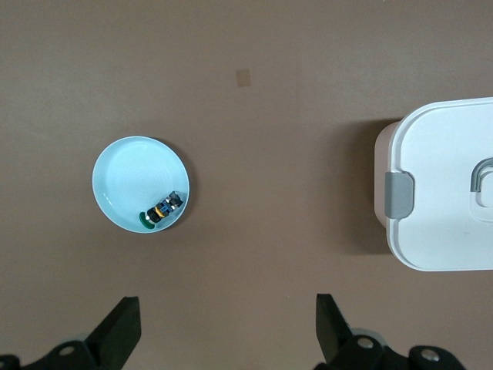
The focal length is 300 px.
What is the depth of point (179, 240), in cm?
59.3
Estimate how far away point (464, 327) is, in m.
0.603
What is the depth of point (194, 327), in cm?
63.1
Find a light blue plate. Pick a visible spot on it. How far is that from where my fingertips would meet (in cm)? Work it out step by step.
Where the fingertips would meet: at (230, 301), depth ≈ 16.4 cm
Light blue plate: at (137, 171), depth ≈ 56.7 cm
Ahead = object depth - fingertip depth = 56.7 - 16.4 = 40.3 cm
Right of the fingertips ≈ -20.2 cm
Down from the fingertips ≈ -9.4 cm
Distance = √(ahead² + right² + down²) = √(40.3² + (-20.2)² + (-9.4)²) = 46.0 cm
